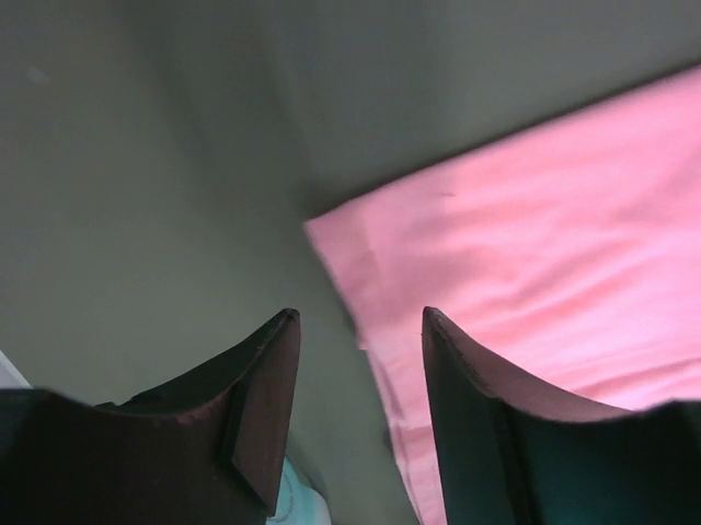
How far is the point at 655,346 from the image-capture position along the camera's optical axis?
0.214 metres

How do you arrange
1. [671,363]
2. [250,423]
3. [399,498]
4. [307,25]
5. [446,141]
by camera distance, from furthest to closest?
[399,498] → [671,363] → [446,141] → [307,25] → [250,423]

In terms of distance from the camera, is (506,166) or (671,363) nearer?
(506,166)

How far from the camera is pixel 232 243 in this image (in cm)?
19.3

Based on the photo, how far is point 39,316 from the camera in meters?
0.220

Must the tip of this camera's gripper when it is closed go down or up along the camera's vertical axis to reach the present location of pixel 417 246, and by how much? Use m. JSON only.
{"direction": "up", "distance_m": 0.026}

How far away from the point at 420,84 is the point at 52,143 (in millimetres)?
148

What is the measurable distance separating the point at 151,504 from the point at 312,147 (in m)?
0.139

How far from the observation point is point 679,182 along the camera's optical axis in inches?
6.72

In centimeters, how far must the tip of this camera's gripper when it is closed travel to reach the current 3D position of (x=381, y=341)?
7.2

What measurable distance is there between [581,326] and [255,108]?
17.8 centimetres

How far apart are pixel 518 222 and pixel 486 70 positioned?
0.064 meters

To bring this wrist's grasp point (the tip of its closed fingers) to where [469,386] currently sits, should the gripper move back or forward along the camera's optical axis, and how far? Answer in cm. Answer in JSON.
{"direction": "back", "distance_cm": 6.7}

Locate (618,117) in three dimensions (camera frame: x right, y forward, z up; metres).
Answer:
(0.098, 0.159, 0.055)

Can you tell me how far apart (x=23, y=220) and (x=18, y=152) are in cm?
3.3

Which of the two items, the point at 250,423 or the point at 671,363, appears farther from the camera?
the point at 671,363

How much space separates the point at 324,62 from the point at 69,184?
0.395 ft

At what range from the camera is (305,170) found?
17.4 cm

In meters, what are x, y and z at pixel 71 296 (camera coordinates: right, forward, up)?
(-0.142, 0.212, -0.017)

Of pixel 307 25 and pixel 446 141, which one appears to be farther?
pixel 446 141

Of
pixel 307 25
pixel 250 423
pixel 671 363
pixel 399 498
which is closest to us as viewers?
pixel 250 423

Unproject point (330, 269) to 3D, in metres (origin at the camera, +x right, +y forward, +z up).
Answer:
(-0.012, 0.198, -0.003)

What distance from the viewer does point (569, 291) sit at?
197 millimetres

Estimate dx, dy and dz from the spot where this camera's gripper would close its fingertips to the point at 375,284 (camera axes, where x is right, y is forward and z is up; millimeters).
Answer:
(8, 50, 9)

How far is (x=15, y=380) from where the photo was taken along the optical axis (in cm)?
24.6

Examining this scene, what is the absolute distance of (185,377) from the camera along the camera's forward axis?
0.088 metres

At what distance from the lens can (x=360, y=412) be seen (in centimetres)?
25.0
